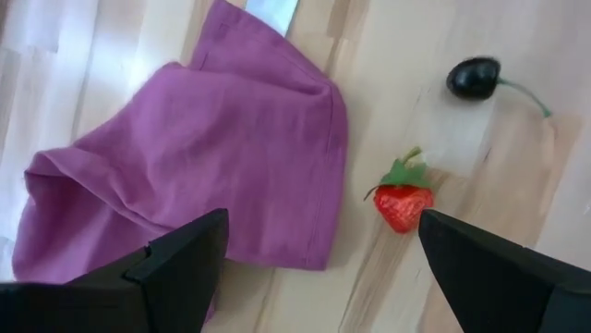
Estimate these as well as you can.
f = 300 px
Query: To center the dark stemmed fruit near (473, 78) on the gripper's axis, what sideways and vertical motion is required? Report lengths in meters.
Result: Move the gripper 0.090 m right and 0.046 m up.
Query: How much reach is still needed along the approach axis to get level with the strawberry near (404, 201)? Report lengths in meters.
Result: 0.062 m.
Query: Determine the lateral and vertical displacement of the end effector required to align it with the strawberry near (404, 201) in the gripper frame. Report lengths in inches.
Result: In the gripper's own frame, pointing the fingers straight at the strawberry near (404, 201) calls for a shift of 2.0 in right and 0.9 in down.
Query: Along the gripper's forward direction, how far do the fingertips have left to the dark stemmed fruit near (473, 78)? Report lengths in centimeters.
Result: Something like 8.1 cm.
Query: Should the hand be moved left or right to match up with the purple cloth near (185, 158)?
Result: The purple cloth near (185, 158)? left.
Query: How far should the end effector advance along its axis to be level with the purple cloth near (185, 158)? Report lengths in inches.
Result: 4.0 in forward.
